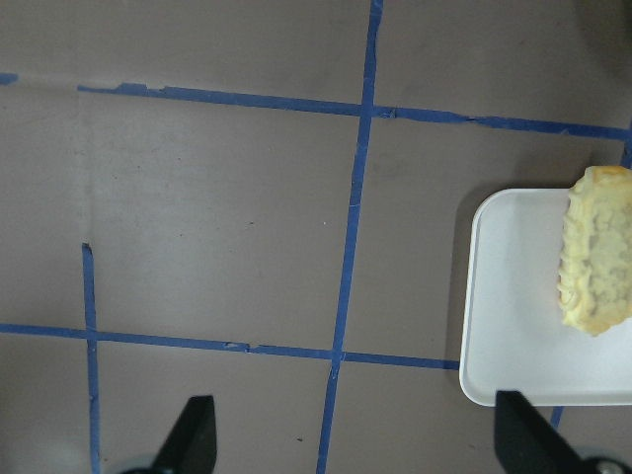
the depth at the point at (65, 317)?
a. 45.2 cm
b. 80.8 cm
a
the depth at the point at (460, 282)?
a. 44.0 cm
b. 78.0 cm
c. 138.1 cm
d. 24.8 cm
a
the depth at the point at (584, 105)?
a. 39.5 cm
b. 78.2 cm
c. 20.0 cm
d. 10.1 cm
a
the depth at the point at (409, 125)?
a. 62.9 cm
b. 40.1 cm
c. 98.6 cm
d. 154.6 cm
b
